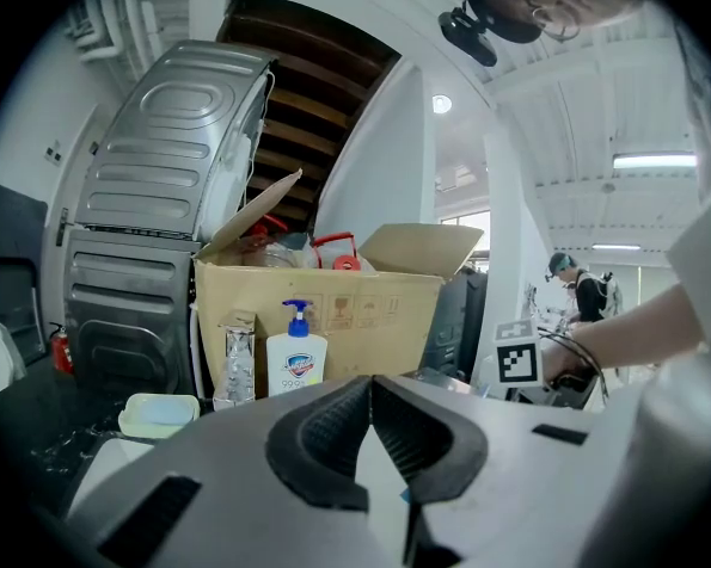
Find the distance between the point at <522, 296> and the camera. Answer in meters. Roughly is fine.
0.97

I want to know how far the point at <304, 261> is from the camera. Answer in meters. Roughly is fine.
0.40

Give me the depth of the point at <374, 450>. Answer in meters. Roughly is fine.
0.21

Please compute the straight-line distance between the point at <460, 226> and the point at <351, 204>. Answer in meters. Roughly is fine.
0.99

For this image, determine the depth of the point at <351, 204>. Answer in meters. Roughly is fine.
1.37

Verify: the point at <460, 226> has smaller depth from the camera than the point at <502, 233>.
Yes.

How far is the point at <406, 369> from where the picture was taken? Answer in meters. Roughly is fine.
0.47

